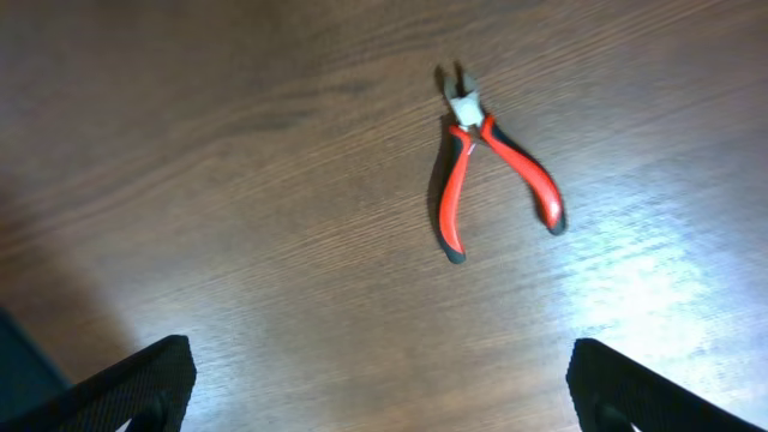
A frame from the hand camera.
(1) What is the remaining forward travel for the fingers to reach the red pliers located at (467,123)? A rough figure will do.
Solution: Moving straight along its axis, the tool tip reaches the level of the red pliers located at (467,123) after 6 inches.
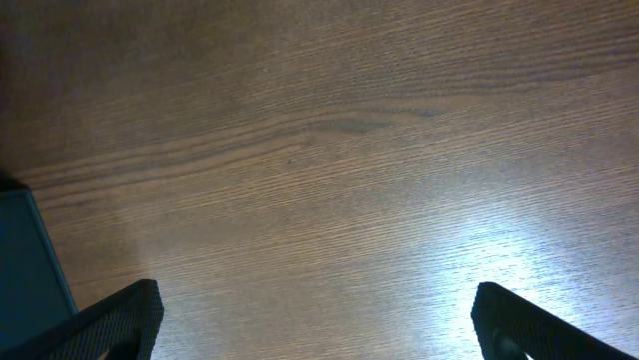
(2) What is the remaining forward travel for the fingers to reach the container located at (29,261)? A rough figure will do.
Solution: Moving straight along its axis, the tool tip reaches the level of the container located at (29,261) after 5 inches.
